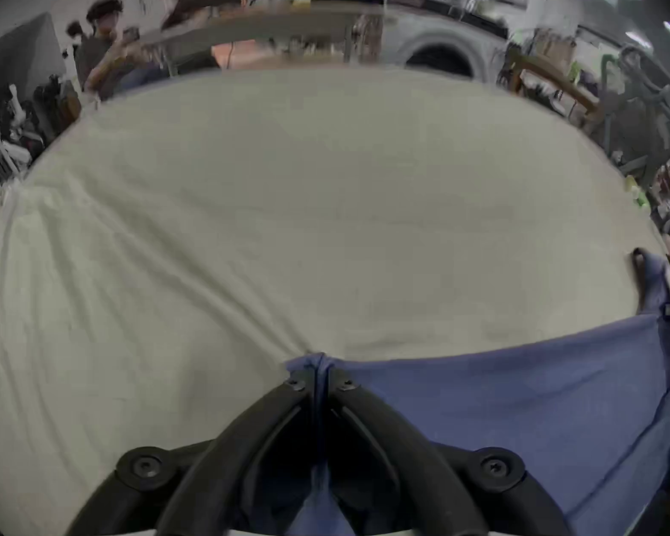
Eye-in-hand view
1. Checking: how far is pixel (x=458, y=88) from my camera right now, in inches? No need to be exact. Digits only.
18
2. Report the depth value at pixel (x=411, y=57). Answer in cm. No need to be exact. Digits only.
74
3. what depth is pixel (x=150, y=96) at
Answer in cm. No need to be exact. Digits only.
40
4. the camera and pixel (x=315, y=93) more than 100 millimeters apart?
Yes
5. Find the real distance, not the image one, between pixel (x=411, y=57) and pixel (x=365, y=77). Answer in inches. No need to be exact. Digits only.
25
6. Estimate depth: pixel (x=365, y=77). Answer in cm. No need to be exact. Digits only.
41
